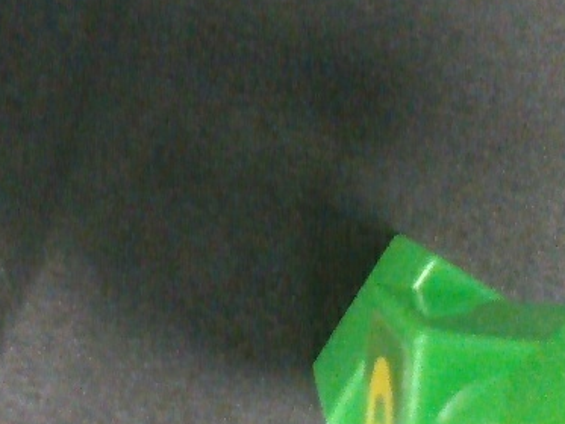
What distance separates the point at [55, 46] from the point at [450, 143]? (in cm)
7.8cm
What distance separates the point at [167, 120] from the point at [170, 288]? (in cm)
3.3cm
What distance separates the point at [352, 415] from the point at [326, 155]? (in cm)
5.3cm
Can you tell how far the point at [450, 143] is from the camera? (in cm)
17.8cm
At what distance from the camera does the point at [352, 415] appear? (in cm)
14.7cm
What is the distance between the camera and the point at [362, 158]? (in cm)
17.7cm
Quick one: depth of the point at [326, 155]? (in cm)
17.7cm
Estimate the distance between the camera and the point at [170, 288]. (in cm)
17.7cm
